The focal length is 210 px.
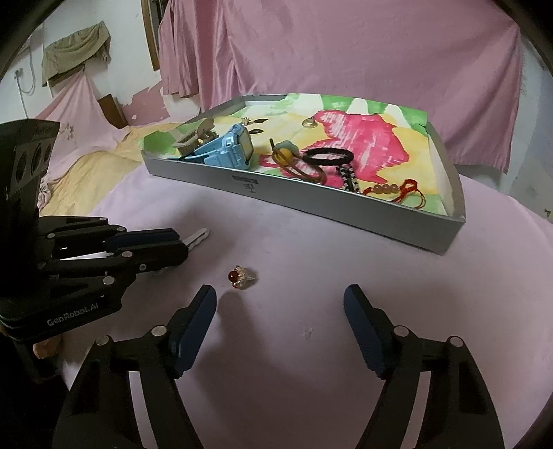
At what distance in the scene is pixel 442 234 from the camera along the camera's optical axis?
11.2 centimetres

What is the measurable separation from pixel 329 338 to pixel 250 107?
0.397m

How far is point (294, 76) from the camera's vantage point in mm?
726

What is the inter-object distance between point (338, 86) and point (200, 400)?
3.258 feet

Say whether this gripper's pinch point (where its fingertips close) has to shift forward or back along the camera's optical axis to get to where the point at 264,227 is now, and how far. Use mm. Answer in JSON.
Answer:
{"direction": "forward", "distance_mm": 32}

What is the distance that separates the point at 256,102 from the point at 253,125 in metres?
0.097

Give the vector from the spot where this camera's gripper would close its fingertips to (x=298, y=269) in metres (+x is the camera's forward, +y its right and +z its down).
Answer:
(0.006, 0.012, -0.013)

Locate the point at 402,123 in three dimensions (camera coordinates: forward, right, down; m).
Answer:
(0.247, 0.184, -0.163)

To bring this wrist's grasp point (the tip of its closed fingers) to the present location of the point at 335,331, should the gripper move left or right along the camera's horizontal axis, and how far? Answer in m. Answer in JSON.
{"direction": "right", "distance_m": 0.031}

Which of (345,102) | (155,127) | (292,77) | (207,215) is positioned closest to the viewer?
(207,215)

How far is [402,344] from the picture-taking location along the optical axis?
6.1 centimetres

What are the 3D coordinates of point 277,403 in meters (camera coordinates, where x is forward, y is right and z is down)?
(0.084, -0.001, 0.088)

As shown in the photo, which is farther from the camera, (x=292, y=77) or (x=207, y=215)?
(x=292, y=77)

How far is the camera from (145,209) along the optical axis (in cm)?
19.5

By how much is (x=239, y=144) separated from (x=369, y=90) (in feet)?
2.695

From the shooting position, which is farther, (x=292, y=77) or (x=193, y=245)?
(x=292, y=77)

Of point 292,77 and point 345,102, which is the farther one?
point 292,77

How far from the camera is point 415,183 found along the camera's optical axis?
0.167 m

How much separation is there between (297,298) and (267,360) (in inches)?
1.63

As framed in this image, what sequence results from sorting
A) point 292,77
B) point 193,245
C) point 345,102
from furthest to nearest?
point 292,77 → point 345,102 → point 193,245

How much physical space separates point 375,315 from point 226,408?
91 mm

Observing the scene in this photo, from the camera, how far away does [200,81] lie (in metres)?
0.807

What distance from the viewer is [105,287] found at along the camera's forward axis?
7.8 centimetres

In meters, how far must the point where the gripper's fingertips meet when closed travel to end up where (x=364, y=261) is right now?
0.059

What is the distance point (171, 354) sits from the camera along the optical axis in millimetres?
62

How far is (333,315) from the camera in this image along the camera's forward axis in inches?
4.47

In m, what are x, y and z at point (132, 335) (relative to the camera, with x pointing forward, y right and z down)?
(0.109, -0.101, 0.071)
